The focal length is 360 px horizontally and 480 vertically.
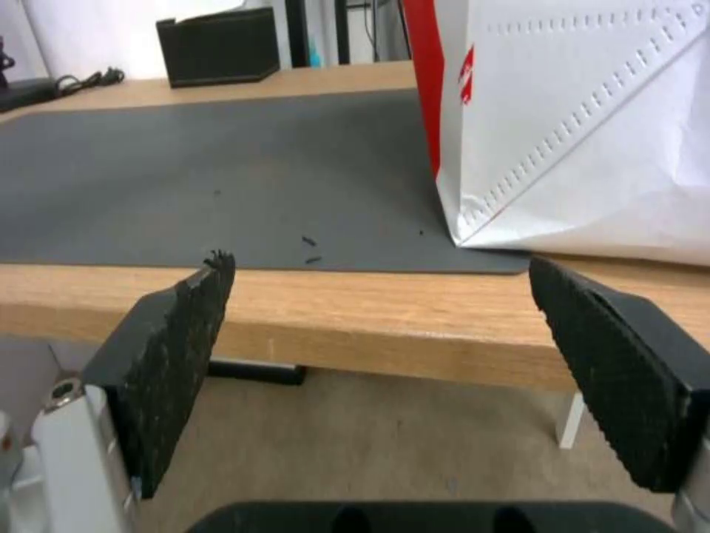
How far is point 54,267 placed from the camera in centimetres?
28.9

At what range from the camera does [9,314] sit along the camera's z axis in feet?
0.908

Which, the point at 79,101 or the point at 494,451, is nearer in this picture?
the point at 79,101

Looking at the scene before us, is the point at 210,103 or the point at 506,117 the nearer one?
the point at 506,117

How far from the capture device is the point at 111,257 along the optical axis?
287 millimetres

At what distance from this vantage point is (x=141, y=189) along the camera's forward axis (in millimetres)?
372

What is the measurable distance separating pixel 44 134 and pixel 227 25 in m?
0.331

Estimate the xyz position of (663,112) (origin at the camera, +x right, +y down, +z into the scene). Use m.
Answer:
(0.154, -0.058, 0.180)

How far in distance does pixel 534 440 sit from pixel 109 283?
109.8 centimetres

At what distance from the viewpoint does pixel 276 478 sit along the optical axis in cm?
104.5

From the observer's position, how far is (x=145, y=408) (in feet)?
0.261

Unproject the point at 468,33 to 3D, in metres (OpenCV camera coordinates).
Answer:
(0.063, -0.099, 0.203)

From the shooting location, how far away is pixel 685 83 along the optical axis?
0.174 m

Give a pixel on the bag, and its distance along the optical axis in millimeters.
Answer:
(577, 111), 194 millimeters

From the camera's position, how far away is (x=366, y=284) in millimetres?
238

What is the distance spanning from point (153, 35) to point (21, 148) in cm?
43.6

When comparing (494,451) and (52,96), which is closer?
(52,96)

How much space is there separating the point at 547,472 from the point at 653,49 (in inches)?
39.69
